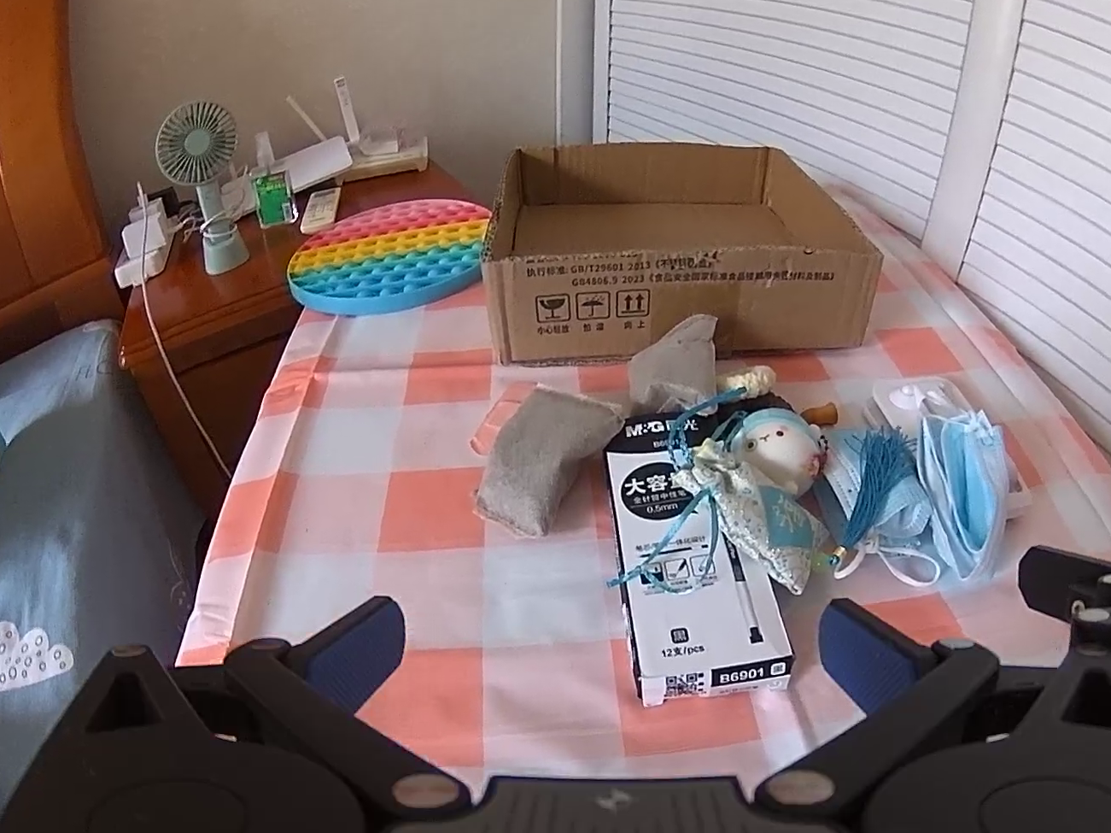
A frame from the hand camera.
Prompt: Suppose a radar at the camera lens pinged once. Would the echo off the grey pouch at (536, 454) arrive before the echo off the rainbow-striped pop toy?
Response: yes

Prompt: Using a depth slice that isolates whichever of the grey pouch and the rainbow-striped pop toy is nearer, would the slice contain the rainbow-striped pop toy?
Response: no

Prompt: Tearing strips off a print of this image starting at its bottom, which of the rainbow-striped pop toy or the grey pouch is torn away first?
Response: the grey pouch

